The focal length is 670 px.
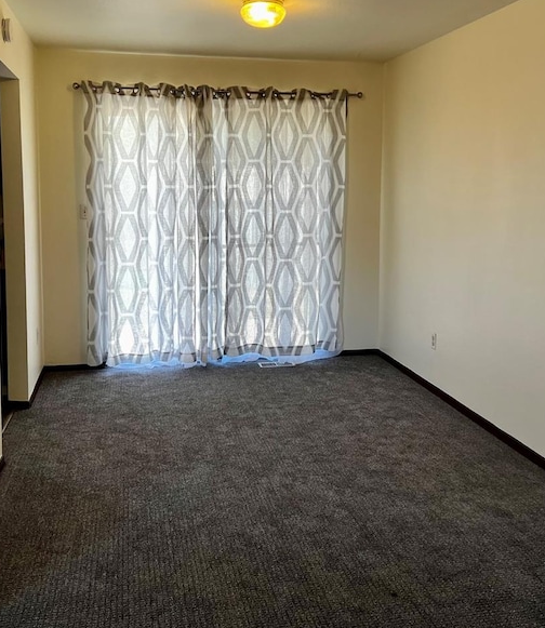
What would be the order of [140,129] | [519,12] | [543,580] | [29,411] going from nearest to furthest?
1. [543,580]
2. [519,12]
3. [29,411]
4. [140,129]

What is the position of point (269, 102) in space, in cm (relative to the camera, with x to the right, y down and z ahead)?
(-2, -165, 521)

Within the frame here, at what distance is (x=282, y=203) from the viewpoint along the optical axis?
210 inches

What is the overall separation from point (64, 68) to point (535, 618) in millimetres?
4584

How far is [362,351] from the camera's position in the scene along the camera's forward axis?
5.73 m

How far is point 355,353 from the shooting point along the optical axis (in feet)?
18.7

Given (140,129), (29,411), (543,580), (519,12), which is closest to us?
(543,580)

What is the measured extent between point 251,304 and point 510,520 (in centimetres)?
297

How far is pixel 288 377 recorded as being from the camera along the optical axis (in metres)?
5.03

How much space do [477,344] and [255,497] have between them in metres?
1.76

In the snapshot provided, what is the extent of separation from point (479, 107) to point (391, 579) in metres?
2.77

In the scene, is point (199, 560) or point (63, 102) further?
point (63, 102)

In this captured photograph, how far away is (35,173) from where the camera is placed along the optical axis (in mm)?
4789

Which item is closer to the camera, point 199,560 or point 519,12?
point 199,560

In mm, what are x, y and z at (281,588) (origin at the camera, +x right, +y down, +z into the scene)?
(32, 951, 2353)

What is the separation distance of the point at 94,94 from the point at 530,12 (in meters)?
3.06

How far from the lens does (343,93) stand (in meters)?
5.30

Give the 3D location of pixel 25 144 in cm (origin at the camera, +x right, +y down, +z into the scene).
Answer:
(-158, -109, 431)

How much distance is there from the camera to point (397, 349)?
5345 millimetres

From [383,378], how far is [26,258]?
263cm

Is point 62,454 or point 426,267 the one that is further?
point 426,267

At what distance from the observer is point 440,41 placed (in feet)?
14.4

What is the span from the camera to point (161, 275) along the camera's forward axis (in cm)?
521
